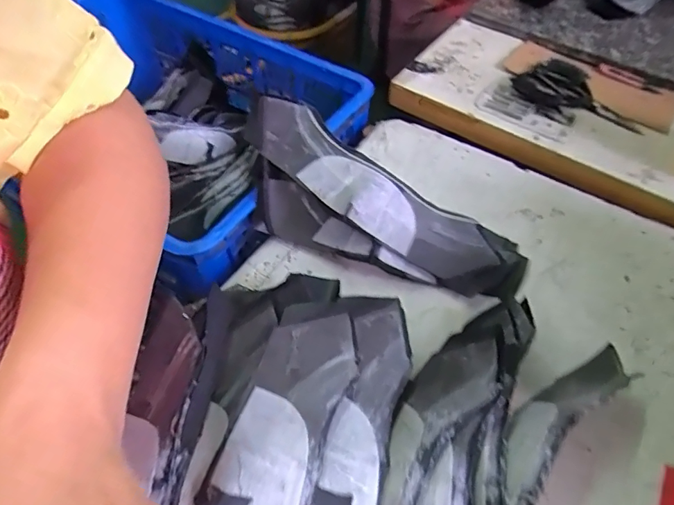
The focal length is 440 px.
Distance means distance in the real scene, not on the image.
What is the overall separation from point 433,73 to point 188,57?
486mm

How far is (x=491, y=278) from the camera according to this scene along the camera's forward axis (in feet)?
1.620

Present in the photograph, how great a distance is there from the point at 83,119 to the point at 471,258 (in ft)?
1.298

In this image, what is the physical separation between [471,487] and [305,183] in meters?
0.349

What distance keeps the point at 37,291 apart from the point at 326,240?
0.375 m

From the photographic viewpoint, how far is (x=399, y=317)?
0.400 meters

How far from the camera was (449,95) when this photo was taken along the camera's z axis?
693 millimetres

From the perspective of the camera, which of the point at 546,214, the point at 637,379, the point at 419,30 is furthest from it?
the point at 419,30

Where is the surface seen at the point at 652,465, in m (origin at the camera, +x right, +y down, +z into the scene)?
(0.286, 0.193, 0.398)

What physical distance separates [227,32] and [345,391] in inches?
27.77

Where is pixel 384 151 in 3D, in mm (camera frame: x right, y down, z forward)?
(75, -160, 698)

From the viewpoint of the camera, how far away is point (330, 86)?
723 mm

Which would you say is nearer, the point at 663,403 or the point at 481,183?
the point at 663,403

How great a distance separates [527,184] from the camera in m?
0.619

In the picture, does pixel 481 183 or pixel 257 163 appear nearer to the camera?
pixel 481 183

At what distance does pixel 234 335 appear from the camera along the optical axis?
0.394 m

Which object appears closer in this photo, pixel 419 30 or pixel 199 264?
pixel 199 264

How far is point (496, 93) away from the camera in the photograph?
0.677 metres

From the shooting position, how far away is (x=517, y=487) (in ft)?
1.047

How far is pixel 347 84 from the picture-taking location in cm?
70.7

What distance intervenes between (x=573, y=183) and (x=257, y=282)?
0.451 meters

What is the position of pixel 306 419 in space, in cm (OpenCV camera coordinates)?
(-2.2, 12.1, 32.4)

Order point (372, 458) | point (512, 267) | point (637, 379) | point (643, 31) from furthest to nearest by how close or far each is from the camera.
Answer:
point (643, 31) → point (512, 267) → point (637, 379) → point (372, 458)
